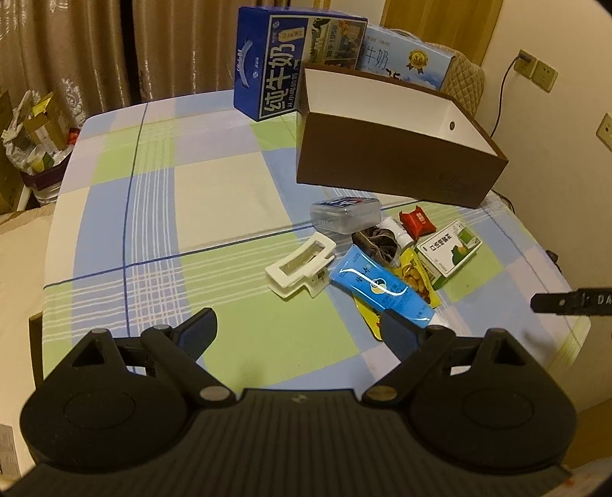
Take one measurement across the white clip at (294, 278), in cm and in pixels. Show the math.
Actual span ≈ 7.5 cm
Opposite edges: (275, 293), (331, 253)
Span in pixels = sqrt((331 - 275)^2 + (293 - 253)^2) = 69 px
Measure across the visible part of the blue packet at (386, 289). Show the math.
Actual span ≈ 4.4 cm
Opposite edges: (372, 308), (396, 276)
Span in pixels = sqrt((396 - 372)^2 + (308 - 276)^2) = 40 px
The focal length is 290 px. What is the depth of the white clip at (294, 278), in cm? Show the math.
Depth = focal length * actual span / span in pixels = 290 * 7.5 / 69 = 31.5 cm
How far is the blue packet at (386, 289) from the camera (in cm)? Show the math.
Depth = focal length * actual span / span in pixels = 290 * 4.4 / 40 = 31.9 cm
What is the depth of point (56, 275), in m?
0.26
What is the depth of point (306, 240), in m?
0.36
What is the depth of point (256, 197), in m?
0.39
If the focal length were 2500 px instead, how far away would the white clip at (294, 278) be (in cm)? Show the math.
Depth = focal length * actual span / span in pixels = 2500 * 7.5 / 69 = 271.7 cm
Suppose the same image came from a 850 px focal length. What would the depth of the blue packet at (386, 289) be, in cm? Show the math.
Depth = focal length * actual span / span in pixels = 850 * 4.4 / 40 = 93.5 cm
